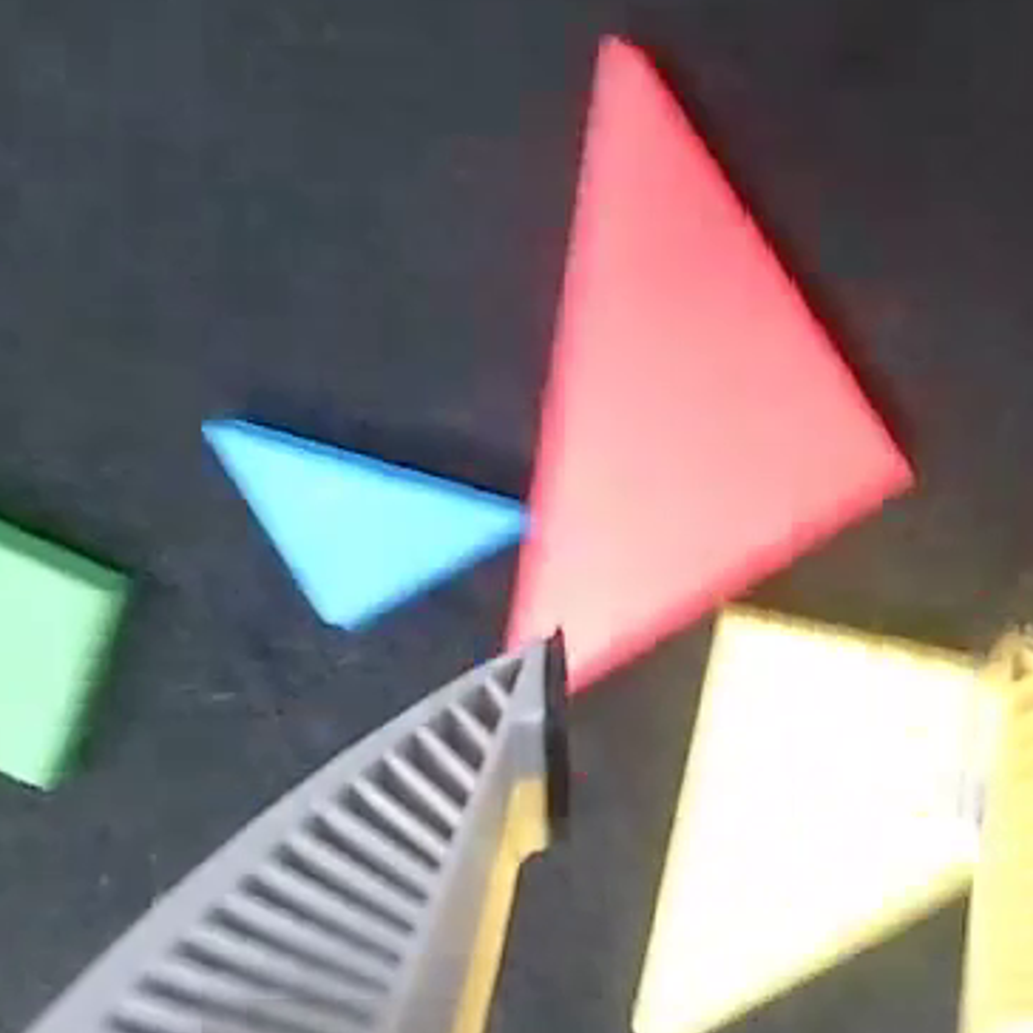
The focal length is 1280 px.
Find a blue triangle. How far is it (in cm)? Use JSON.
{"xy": [367, 529], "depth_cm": 19.3}
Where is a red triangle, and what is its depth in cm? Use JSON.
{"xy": [716, 441], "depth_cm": 18.7}
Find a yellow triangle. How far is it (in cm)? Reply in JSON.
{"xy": [821, 827], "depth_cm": 19.3}
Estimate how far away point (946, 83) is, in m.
0.180
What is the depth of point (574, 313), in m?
0.190
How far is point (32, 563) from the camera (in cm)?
20.3
